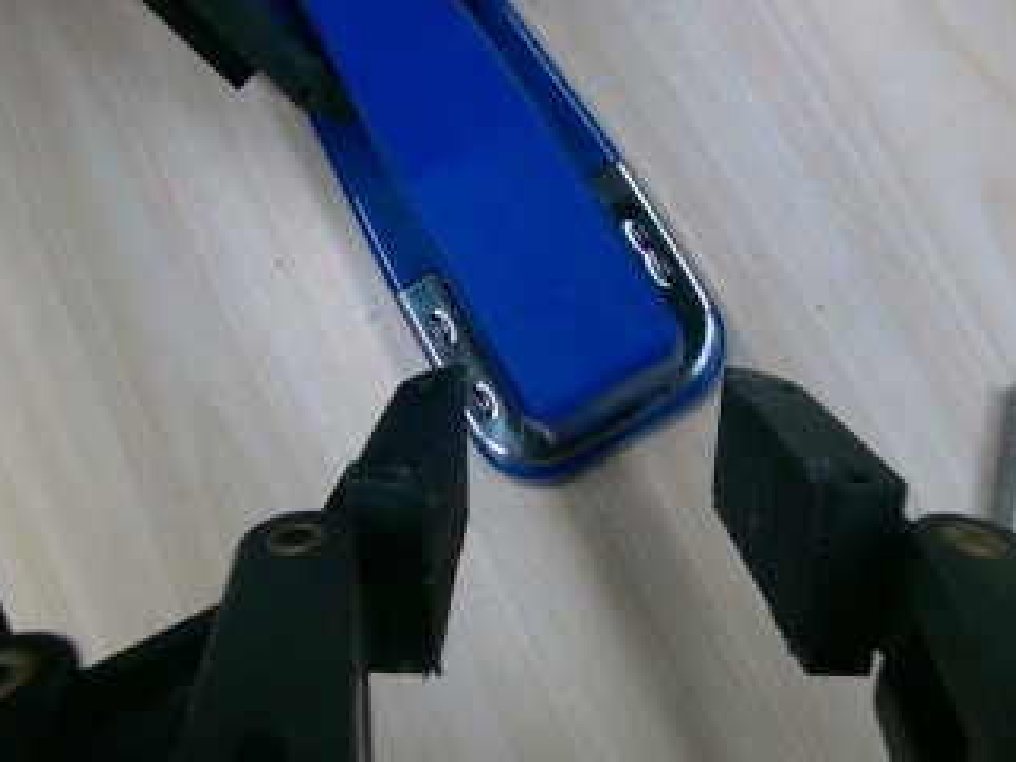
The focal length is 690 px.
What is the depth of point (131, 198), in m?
0.167
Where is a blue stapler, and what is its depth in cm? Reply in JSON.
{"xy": [544, 280], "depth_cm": 7.7}
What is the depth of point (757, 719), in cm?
13.9
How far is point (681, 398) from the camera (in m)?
0.123
